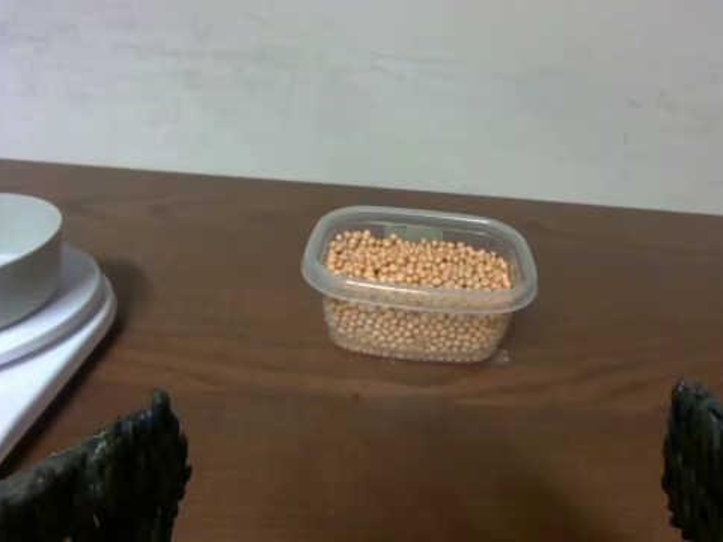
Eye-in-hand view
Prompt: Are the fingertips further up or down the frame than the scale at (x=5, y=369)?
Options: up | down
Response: down

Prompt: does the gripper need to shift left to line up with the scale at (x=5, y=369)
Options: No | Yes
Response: Yes

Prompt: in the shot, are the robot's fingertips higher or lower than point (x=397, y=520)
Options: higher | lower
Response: higher

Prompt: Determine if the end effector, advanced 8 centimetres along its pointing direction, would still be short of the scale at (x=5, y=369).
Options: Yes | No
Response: Yes

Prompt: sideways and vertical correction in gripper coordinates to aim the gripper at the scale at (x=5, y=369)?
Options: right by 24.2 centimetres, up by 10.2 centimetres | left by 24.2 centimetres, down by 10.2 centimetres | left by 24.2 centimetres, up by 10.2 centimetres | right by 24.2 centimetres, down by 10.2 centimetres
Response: left by 24.2 centimetres, down by 10.2 centimetres

